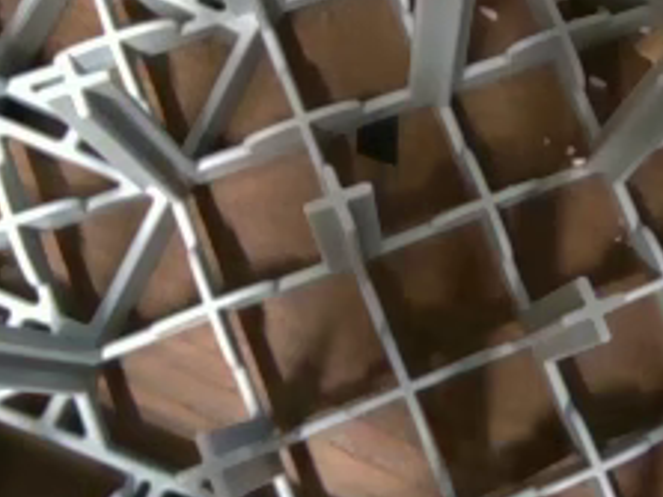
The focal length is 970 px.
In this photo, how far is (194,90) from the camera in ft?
0.948

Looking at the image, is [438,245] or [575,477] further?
[438,245]

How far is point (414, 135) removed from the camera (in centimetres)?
28.1

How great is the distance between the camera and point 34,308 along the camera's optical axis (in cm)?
27.1

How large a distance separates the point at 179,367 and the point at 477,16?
0.130m

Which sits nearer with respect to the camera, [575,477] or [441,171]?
[575,477]

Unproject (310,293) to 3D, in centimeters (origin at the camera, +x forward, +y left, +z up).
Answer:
(27.8, 0.5, -1.2)

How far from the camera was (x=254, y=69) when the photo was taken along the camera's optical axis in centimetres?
28.5

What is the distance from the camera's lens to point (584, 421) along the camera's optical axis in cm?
26.7

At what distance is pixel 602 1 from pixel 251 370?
14.7cm

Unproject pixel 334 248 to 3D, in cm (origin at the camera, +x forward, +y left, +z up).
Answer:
(26.4, -0.2, 0.0)

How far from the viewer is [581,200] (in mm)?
275

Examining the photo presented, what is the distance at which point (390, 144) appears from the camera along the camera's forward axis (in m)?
0.281

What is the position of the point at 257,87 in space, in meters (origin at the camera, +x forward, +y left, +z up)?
(0.286, 0.020, 0.046)

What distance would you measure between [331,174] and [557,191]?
0.216ft

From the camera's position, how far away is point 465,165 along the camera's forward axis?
27.1cm

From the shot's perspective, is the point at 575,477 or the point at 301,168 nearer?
the point at 575,477

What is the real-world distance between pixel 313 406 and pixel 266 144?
2.86 inches

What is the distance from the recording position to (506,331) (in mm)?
273
